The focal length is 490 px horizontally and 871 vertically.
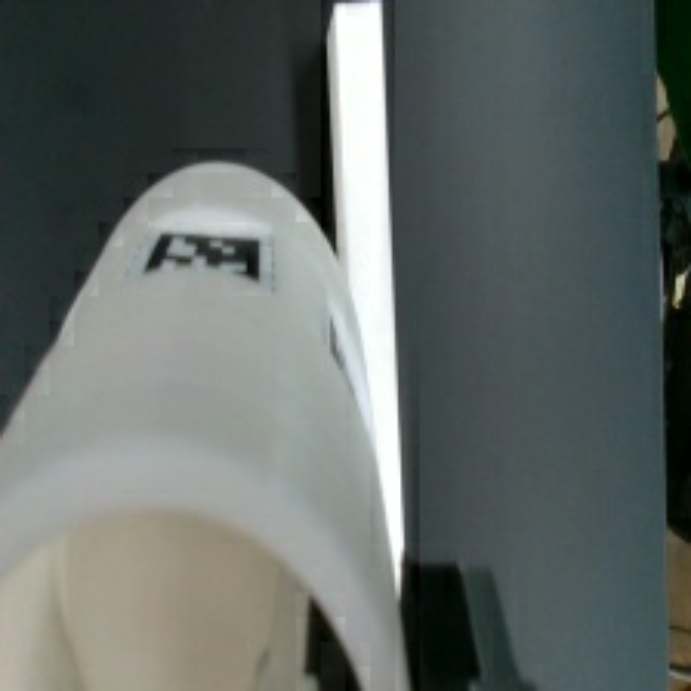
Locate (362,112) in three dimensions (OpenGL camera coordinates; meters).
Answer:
(0.005, 0.055, -0.208)

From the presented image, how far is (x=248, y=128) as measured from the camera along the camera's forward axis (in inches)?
9.08

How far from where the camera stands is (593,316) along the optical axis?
10.42 inches

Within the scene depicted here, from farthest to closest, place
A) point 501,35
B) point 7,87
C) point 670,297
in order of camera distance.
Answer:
point 670,297 → point 501,35 → point 7,87

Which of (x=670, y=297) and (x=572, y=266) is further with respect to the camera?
(x=670, y=297)

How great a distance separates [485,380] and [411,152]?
77mm

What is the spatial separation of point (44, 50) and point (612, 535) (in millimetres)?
315

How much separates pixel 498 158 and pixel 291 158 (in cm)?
10.6

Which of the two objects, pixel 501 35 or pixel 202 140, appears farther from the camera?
pixel 501 35

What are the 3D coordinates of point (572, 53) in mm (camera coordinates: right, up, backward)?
(116, 84, -256)

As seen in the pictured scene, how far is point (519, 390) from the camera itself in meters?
0.259

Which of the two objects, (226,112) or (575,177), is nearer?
(226,112)

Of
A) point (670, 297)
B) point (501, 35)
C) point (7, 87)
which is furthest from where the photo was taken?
point (670, 297)

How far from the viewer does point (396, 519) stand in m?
0.218

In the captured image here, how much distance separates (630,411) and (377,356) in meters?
0.155

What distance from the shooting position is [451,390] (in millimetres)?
253

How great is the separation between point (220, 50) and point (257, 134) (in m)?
0.027

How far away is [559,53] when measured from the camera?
255 millimetres

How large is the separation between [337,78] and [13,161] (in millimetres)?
144

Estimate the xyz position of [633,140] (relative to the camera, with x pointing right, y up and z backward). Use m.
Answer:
(0.153, 0.061, -0.264)

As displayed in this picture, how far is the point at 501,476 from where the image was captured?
0.851 feet

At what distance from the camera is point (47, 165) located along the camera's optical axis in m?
0.217

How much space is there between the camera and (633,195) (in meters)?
0.266
